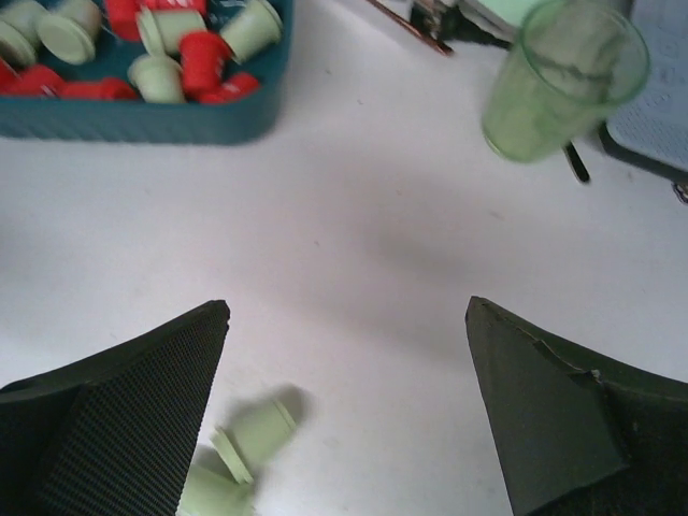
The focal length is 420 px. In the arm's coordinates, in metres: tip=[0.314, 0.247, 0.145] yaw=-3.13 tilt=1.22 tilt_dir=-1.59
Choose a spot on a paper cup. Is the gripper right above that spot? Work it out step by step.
Paper cup: pixel (68, 31)
Where the gripper would land: (326, 356)
Error right in the image ~ -0.186 m
Error up in the image ~ 0.220 m
Image right, in the arm's axes = (cos(yaw), sin(yaw)) = (cos(-3.13), sin(-3.13)) = (-1.000, -0.012)
Image up, in the arm's axes = (-sin(yaw), cos(yaw)) = (0.012, -1.000)
Move = error right * image right + error up * image up = -0.186 * (-1.000, -0.012) + 0.220 * (0.012, -1.000) = (0.189, -0.218) m
New position = tip + move = (0.314, 0.247) + (0.189, -0.218) = (0.503, 0.029) m
Distance to move = sqrt(0.189**2 + (-0.218)**2) = 0.289 m
Lined up (within 0.02 m)? 0.289 >= 0.02, so no
